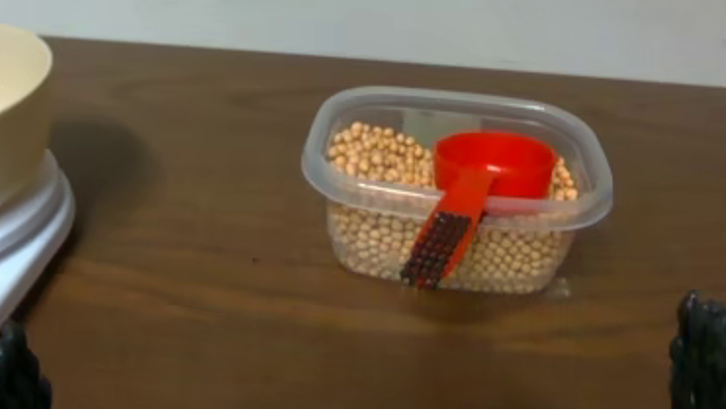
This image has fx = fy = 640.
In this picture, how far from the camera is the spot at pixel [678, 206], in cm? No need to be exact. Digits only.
44
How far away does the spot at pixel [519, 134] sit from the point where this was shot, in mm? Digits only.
385
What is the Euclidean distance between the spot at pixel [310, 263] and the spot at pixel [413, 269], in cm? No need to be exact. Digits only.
12
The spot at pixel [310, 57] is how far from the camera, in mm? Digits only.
609
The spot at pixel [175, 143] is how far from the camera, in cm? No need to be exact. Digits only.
46
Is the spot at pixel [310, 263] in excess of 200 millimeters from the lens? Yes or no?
Yes.
